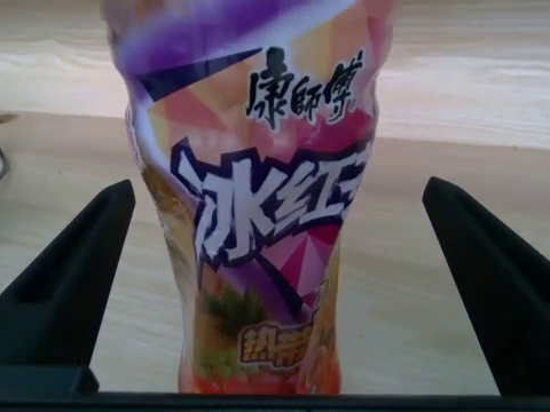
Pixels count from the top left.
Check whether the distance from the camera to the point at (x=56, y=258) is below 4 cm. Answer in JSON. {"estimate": false}
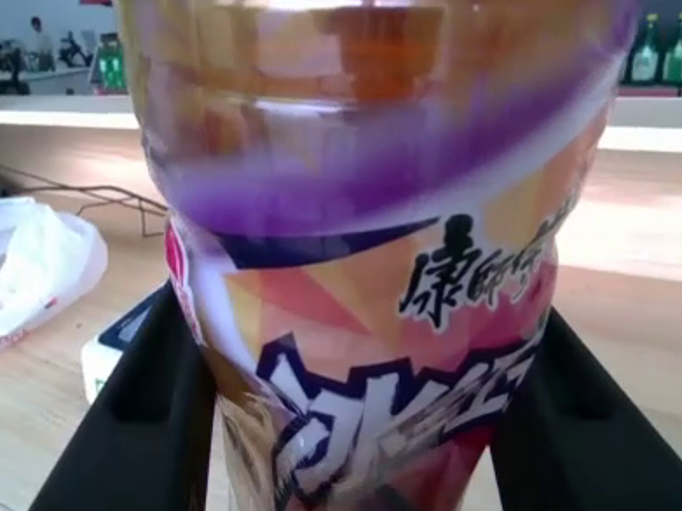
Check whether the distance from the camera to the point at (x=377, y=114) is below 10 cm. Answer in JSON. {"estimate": true}
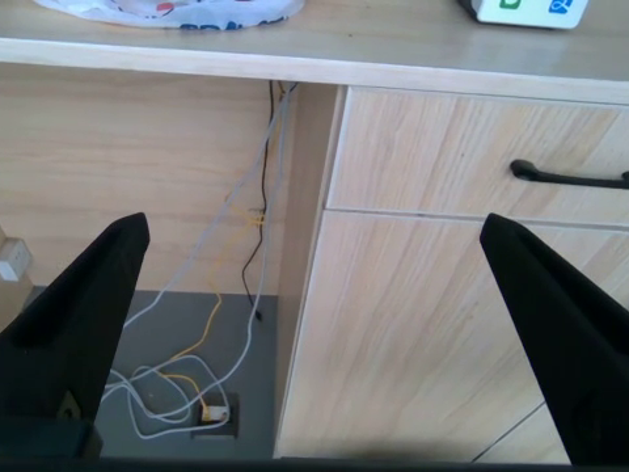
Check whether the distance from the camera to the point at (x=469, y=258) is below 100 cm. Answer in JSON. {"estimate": true}
